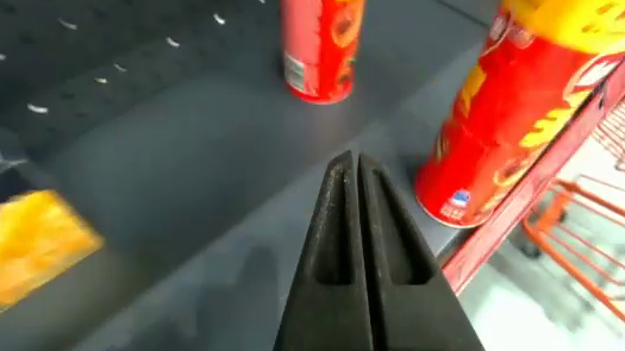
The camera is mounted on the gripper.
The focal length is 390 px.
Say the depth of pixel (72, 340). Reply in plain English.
The range from the camera to pixel (72, 340) is 0.244 metres.
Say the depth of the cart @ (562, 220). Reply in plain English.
The range from the camera to the cart @ (562, 220) is 1.365 metres.
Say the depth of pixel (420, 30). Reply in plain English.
The range from the camera to pixel (420, 30) is 0.438 metres.
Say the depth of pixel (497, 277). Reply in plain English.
The range from the camera to pixel (497, 277) is 1.268 metres.
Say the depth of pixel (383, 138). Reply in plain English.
The range from the camera to pixel (383, 138) is 0.345 metres.
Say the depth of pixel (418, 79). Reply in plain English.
The range from the camera to pixel (418, 79) is 0.392 metres.
